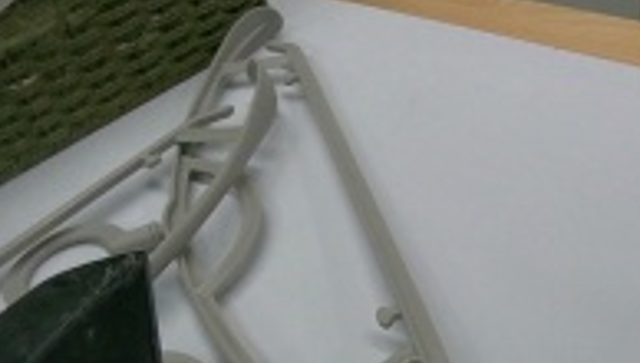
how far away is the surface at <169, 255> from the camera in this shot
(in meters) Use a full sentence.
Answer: Judging by eye, the surface at <169, 255> is 0.358m from the camera.
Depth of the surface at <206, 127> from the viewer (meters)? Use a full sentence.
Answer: The range from the camera to the surface at <206, 127> is 0.462m.
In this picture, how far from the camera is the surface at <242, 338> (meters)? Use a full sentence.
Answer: Along the camera's viewing axis, the surface at <242, 338> is 0.322m out.
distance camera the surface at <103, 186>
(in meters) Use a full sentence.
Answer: The z-distance from the camera to the surface at <103, 186> is 0.418m.
